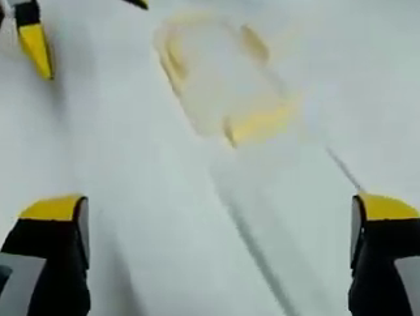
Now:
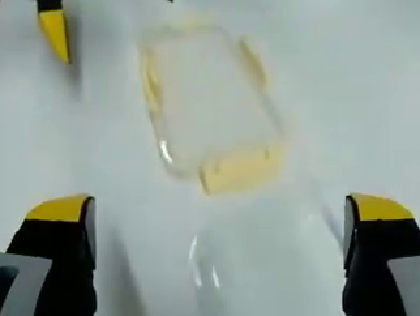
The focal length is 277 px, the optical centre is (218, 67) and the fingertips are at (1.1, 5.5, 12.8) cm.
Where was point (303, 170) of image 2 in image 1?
[310, 126]
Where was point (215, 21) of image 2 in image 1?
[217, 13]
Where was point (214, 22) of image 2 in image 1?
[216, 14]
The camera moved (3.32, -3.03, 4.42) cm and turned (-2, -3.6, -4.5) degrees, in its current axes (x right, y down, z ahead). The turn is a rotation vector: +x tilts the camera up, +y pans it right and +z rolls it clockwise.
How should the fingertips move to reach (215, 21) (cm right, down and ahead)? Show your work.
In image 1: (217, 13)
Lens distortion: small
Without the rotation = (217, 13) rotated by (2, 3.6, 4.5) degrees = (239, 4)
Disparity in x = 239 - 215 = 24 px
Pixels from centre = 239 - 218 = 21 px
Depth = (focal length × move right - pixels from centre × move ahead) / disparity = (277 × 3.32 - 21 × 4.42) / 24 = (919.64 - 92.82) / 24 = 826.82 / 24 = 34.5 cm
Right of the camera = (x - centre x) × depth / focal length = (215 - 218) × 34.5 / 277 = -0.4 cm
Down from the camera = (y - centre y) × depth / focal length = (21 - 67) × 34.5 / 277 = -5.7 cm
Offset = (right, down, depth) - fingertips = (-0.4, -5.7, 34.5) - (1.1, 5.5, 12.8) = (-1.5, -11.2, 21.7) cm
Between the fingers? no
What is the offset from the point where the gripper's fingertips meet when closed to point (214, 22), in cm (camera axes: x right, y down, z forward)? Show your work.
In image 1: (216, 14)
Lens distortion: small
Without the rotation = (216, 14) rotated by (2, 3.6, 4.5) degrees = (238, 4)
Disparity in x = 238 - 214 = 24 px
Pixels from centre = 238 - 218 = 20 px
Depth = (focal length × move right - pixels from centre × move ahead) / disparity = (277 × 3.32 - 20 × 4.42) / 24 = (919.64 - 88.4) / 24 = 831.24 / 24 = 34.6 cm
Right of the camera = (x - centre x) × depth / focal length = (214 - 218) × 34.6 / 277 = -0.5 cm
Down from the camera = (y - centre y) × depth / focal length = (22 - 67) × 34.6 / 277 = -5.6 cm
Offset = (right, down, depth) - fingertips = (-0.5, -5.6, 34.6) - (1.1, 5.5, 12.8) = (-1.6, -11.1, 21.8) cm
Between the fingers? no
